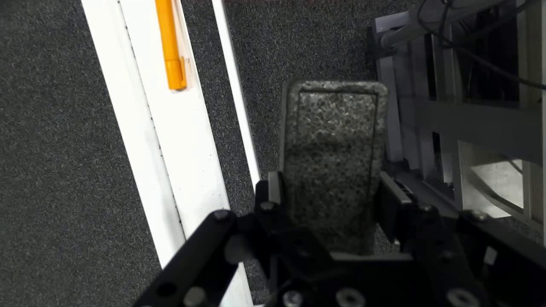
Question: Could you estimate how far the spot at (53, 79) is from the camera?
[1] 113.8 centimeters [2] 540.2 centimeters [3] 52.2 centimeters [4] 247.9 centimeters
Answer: [1]

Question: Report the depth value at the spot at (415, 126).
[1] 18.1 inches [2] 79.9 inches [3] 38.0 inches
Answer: [3]

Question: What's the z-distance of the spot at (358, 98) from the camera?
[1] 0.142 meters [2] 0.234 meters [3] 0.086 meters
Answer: [1]

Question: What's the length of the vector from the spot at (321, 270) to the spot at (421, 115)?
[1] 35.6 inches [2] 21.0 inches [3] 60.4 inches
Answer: [1]

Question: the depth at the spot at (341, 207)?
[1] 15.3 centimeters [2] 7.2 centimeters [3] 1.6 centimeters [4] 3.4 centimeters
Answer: [1]

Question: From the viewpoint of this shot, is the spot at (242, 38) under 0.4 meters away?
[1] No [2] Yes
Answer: [1]

